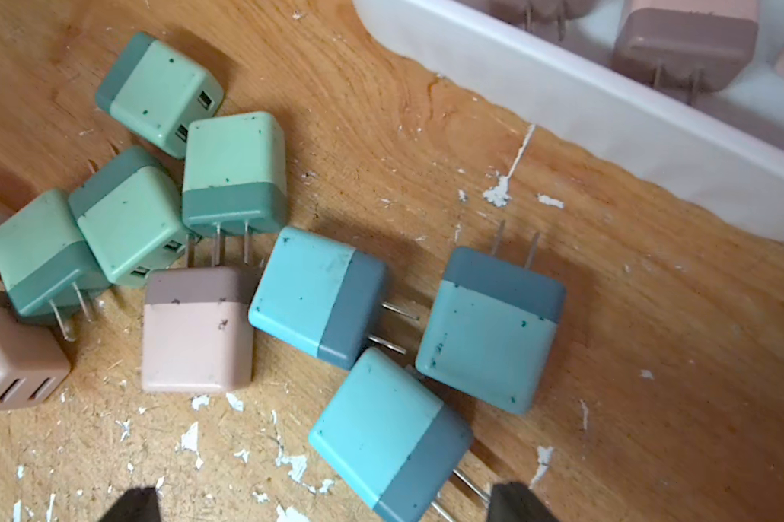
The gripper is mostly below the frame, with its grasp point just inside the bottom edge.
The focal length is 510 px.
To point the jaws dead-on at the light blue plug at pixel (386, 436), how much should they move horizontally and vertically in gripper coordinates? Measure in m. Right 0.021 metres and down 0.054 metres.
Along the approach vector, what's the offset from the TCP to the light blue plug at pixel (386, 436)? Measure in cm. Around 6.6 centimetres.
